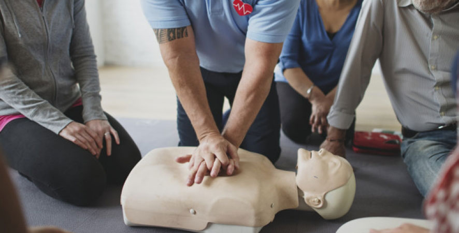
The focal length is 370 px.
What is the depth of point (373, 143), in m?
2.004
